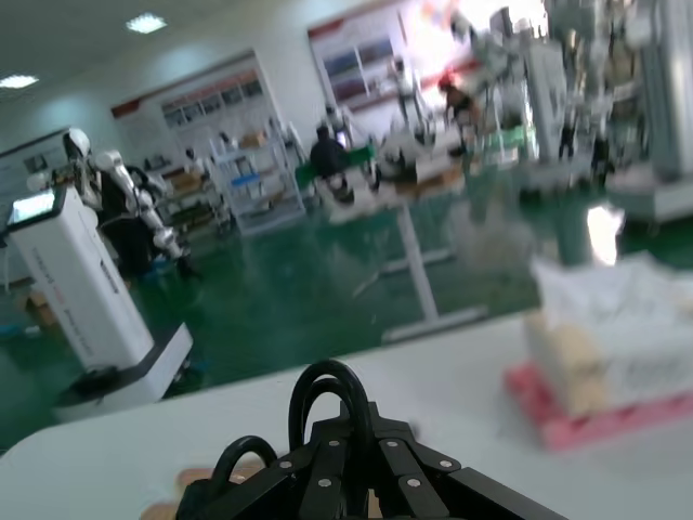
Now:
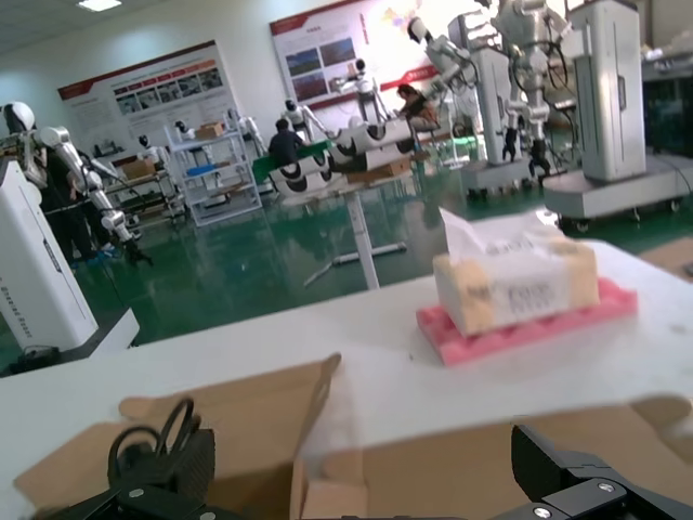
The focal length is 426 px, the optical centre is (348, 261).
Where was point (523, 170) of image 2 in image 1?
[581, 167]
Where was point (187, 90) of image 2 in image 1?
[230, 100]
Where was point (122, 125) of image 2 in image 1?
[170, 138]
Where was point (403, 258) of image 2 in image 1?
[453, 267]
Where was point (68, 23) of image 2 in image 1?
[119, 46]
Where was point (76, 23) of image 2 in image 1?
[126, 45]
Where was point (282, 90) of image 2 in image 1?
[321, 95]
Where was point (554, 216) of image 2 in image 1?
[618, 217]
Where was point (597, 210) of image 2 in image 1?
[669, 211]
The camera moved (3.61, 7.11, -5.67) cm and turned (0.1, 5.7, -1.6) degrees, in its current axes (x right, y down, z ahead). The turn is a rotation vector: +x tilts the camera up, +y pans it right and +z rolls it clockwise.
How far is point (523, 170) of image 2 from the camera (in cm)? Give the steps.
Same point in image 1: (581, 167)
Lens distortion: small
Corrected for the turn = (581, 167) rotated by (-0.1, -5.7, 1.6) degrees = (531, 178)
Parallax in x = 531 - 523 = 8 px, too small to triangulate
Estimated depth ~ 326.1 cm
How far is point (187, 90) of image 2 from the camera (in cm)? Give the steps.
Same point in image 1: (230, 100)
Lens distortion: small
Corrected for the turn = (230, 100) rotated by (-0.1, -5.7, 1.6) degrees = (188, 92)
Parallax in y = 92 - 90 = 2 px, too small to triangulate
Estimated depth ~ 556.4 cm
